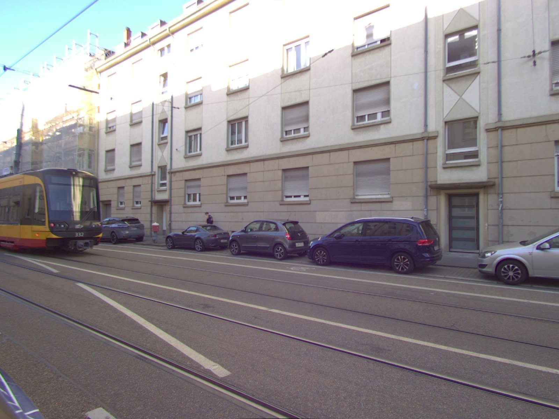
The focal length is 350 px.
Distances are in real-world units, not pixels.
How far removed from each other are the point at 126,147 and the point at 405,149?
22.5 metres

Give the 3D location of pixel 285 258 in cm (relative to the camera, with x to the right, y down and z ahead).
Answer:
(25, 181, 1332)

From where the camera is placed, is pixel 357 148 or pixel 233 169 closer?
pixel 357 148

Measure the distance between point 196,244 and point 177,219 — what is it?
7.79 m

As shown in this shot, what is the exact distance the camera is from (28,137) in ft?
123

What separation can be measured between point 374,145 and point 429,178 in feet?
8.88

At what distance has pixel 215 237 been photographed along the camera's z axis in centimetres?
1638

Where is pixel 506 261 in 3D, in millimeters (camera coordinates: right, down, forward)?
(5700, 1272, 8748)

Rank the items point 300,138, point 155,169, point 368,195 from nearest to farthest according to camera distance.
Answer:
point 368,195 → point 300,138 → point 155,169

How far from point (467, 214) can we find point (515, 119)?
11.8 feet

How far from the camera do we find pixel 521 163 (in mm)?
11799

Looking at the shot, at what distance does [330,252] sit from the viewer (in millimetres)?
11652

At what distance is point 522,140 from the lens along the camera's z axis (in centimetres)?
1177

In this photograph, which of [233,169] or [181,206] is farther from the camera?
[181,206]

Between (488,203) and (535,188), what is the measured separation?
1418mm

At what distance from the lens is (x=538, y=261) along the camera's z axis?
8.33 m

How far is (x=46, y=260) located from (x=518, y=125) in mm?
17011

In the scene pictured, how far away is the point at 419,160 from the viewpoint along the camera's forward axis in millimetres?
13884

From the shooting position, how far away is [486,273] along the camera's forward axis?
919 centimetres

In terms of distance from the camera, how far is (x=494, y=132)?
12.3 metres

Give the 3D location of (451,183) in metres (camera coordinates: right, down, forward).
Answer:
(6.31, -0.92, 12.75)

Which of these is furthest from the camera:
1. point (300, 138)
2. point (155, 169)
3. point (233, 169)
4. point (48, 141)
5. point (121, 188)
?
point (48, 141)

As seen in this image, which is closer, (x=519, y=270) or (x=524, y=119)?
(x=519, y=270)
